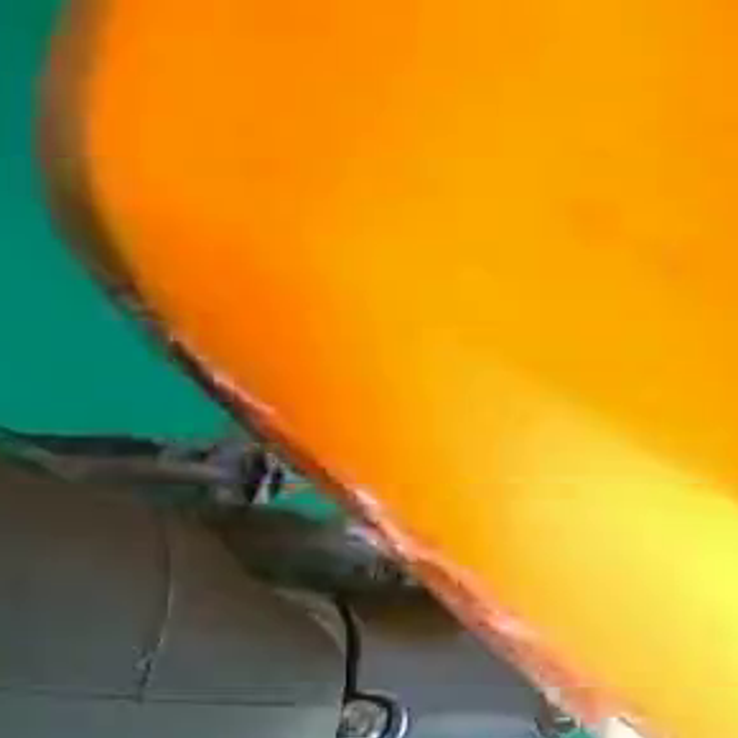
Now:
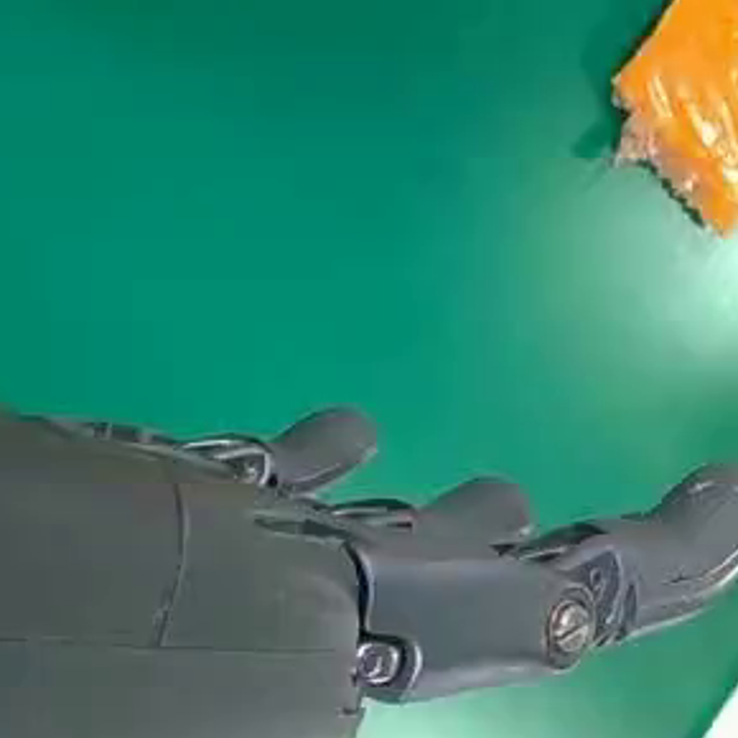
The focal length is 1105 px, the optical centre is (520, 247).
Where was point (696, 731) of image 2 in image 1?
out of view
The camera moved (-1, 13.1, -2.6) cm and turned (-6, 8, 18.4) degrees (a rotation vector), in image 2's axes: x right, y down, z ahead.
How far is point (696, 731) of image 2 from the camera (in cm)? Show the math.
In image 1: out of view, so can't triangulate
Depth: about 69.4 cm
